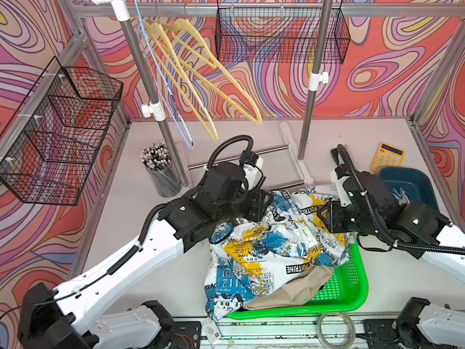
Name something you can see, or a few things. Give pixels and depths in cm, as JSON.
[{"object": "yellow calculator", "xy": [386, 155], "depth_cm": 109.1}, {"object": "clear tape roll", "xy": [321, 339], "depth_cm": 73.2}]
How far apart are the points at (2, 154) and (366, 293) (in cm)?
86.9
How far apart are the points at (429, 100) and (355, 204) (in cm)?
82.9
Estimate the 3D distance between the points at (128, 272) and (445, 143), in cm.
108.0
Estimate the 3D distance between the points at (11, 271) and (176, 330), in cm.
40.3
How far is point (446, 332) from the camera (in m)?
0.580
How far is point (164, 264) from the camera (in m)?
0.492
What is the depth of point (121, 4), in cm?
51.2
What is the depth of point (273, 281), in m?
0.721
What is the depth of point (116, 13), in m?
0.534
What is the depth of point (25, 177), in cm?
69.5
